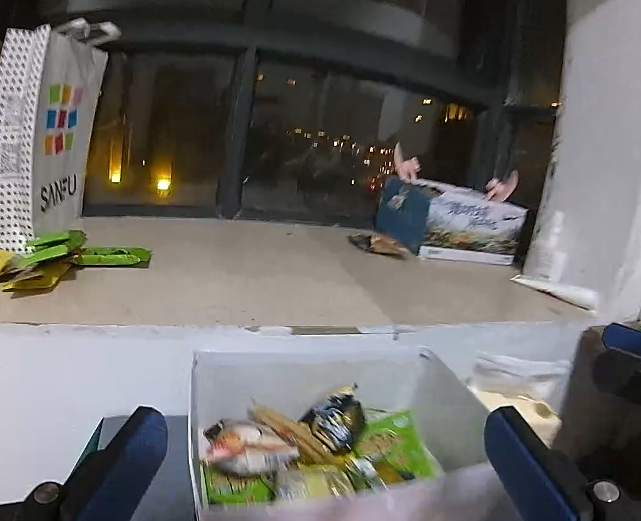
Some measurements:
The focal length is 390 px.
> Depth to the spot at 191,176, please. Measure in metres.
~0.890 m.
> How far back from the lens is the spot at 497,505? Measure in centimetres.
~34.6 cm.
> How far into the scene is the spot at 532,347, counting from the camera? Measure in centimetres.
~59.8 cm.
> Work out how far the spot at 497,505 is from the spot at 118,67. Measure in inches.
~43.0 in.
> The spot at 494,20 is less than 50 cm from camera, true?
Nope.
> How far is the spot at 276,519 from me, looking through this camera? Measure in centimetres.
~21.6 cm.
